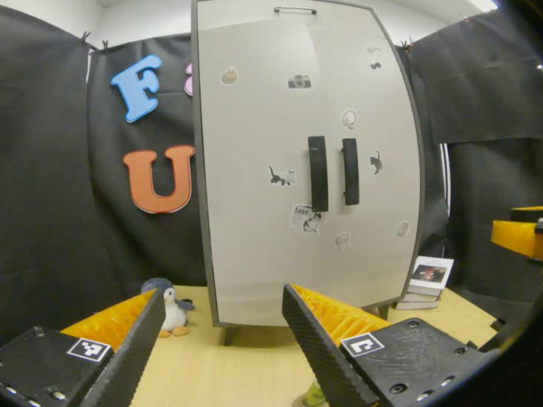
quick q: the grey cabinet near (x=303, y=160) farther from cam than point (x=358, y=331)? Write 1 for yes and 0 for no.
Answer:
1
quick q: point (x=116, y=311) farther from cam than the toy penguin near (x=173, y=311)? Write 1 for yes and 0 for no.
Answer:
0
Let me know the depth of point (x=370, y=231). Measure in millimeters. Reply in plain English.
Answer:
From the viewpoint of this photo, point (x=370, y=231) is 453 mm away.
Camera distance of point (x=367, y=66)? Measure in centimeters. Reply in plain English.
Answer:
In camera coordinates, point (x=367, y=66) has a depth of 39.7 cm.
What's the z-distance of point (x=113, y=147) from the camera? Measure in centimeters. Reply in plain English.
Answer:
The z-distance from the camera to point (x=113, y=147) is 81.8 cm.
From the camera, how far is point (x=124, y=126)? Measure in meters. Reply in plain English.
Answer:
Measured from the camera, point (x=124, y=126) is 0.820 m away.
